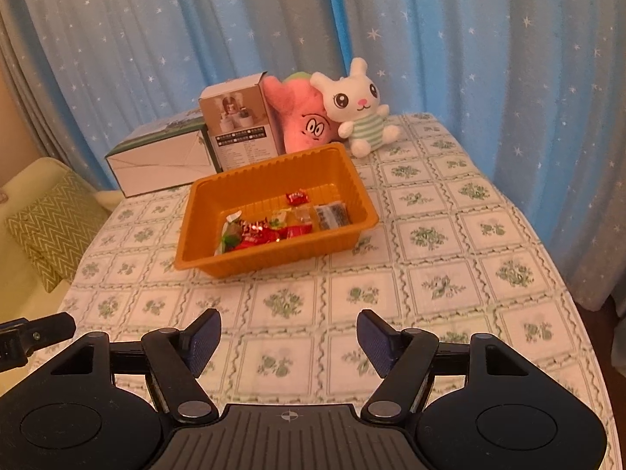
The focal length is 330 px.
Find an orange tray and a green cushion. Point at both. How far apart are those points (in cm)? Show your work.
Orange tray: pixel (254, 189), depth ≈ 56.6 cm
Green cushion: pixel (55, 230), depth ≈ 108.4 cm
Difference in the image plane ≈ 90.4 cm
Depth difference = 108.4 - 56.6 = 51.8 cm
Total distance = sqrt(difference in the image plane^2 + depth difference^2) = sqrt(90.4^2 + 51.8^2) = 104.2 cm
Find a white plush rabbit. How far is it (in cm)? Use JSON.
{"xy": [351, 99], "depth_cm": 56.7}
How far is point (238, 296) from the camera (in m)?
0.435
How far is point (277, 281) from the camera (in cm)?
43.9
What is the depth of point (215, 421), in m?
0.054
